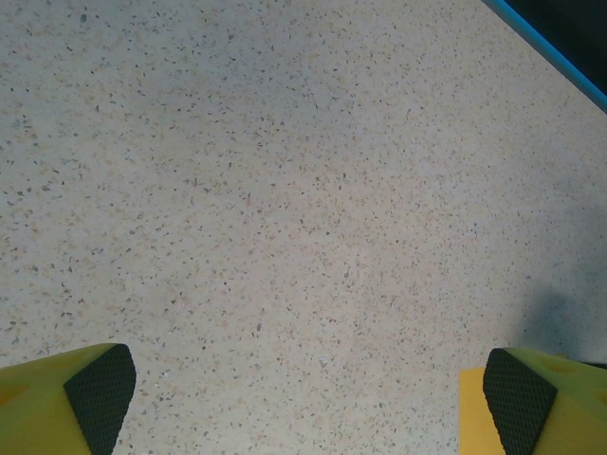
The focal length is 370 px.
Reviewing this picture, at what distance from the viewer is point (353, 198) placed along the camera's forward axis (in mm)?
317

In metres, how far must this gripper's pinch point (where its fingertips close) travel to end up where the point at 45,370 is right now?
0.06

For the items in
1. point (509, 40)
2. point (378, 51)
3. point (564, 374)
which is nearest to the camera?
point (564, 374)

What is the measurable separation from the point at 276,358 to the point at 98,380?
0.684ft

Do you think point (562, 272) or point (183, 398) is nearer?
point (183, 398)

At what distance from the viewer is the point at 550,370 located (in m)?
0.07

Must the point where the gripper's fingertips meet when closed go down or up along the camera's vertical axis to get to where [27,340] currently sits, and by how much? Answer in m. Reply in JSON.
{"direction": "down", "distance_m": 0.030}

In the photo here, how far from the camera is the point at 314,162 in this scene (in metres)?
0.30

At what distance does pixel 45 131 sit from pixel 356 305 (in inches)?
9.89

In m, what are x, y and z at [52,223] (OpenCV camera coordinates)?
(-0.148, -0.002, 0.215)

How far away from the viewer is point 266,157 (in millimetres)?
282

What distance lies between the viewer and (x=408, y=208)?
34.6 cm

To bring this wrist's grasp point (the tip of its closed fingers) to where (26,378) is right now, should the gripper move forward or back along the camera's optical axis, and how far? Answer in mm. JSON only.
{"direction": "back", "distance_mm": 22}

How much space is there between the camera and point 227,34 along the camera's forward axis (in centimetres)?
27.2

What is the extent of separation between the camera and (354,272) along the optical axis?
0.31m

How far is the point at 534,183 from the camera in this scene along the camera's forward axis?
0.44 meters

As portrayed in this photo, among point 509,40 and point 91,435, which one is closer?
point 91,435

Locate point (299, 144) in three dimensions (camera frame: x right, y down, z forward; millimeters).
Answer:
(-3, -66, 295)

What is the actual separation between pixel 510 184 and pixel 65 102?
0.43m

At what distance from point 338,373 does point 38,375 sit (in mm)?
258

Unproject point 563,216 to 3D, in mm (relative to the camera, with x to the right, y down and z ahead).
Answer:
(336, -13, 471)

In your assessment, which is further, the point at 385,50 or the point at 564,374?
the point at 385,50

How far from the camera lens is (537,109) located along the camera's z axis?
1.499 ft

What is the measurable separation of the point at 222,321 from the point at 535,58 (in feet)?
1.62

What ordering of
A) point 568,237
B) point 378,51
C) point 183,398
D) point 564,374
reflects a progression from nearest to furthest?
point 564,374 → point 183,398 → point 378,51 → point 568,237

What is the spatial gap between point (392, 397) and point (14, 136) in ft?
1.11

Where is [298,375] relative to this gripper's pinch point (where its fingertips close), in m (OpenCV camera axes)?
(-0.005, 0.080, 0.190)
